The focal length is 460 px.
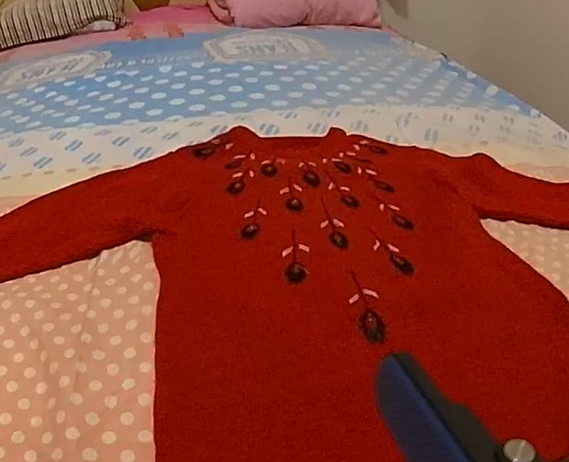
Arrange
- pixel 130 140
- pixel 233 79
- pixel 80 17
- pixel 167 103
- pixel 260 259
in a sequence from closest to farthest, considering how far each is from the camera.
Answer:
pixel 260 259 → pixel 130 140 → pixel 167 103 → pixel 233 79 → pixel 80 17

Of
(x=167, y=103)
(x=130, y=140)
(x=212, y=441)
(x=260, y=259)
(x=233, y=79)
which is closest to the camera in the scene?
(x=212, y=441)

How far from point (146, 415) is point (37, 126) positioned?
0.62 meters

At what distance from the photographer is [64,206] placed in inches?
18.83

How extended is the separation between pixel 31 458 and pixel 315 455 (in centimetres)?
18.5

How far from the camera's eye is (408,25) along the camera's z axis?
6.682 feet

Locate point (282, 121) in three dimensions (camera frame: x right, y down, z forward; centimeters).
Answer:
(0.0, -17.0, 69.8)

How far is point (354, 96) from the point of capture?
83.5 centimetres

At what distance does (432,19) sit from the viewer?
6.676 feet

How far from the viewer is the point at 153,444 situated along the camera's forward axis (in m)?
0.26

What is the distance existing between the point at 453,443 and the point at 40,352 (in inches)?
12.89

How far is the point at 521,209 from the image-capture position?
0.50 metres

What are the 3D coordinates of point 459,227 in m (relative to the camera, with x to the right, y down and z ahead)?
(0.185, -0.003, 0.457)

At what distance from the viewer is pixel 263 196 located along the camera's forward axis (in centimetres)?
51.1

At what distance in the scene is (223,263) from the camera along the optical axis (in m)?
0.40

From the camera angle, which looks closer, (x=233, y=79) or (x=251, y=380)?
(x=251, y=380)

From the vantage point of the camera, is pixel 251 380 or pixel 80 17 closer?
pixel 251 380

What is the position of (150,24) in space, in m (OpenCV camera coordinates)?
(-0.459, -0.758, 1.491)

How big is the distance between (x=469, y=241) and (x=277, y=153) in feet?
0.92

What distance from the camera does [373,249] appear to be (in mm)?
433

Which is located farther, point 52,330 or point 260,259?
point 260,259

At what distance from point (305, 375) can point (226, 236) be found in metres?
0.18

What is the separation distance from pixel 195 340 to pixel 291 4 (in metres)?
1.35
